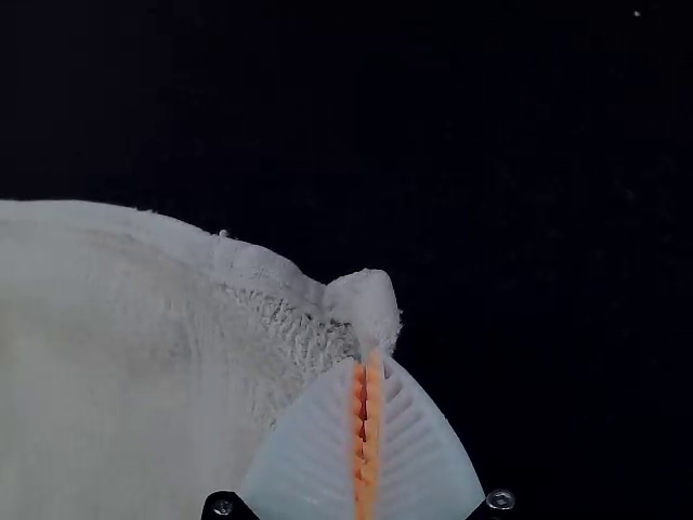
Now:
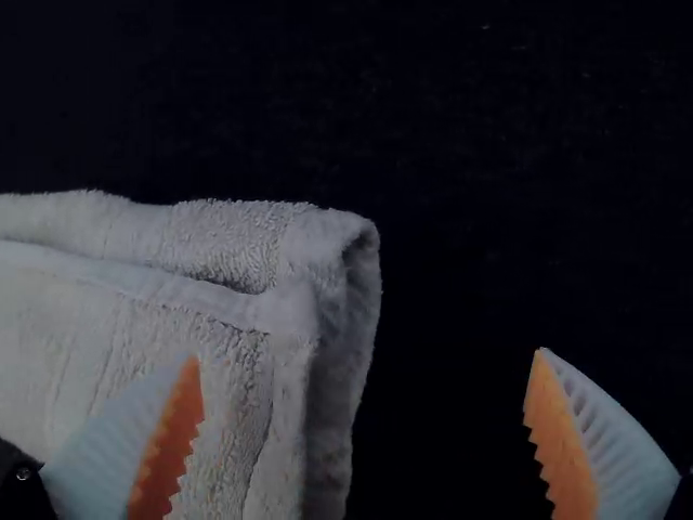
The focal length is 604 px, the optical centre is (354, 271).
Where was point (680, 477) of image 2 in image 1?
on the gripper
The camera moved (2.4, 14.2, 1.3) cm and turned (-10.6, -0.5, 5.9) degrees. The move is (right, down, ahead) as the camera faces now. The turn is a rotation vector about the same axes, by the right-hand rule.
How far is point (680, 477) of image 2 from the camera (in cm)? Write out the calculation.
Match in image 1: it moves with the camera, so can't triangulate
Depth by eye ~ 8.1 cm
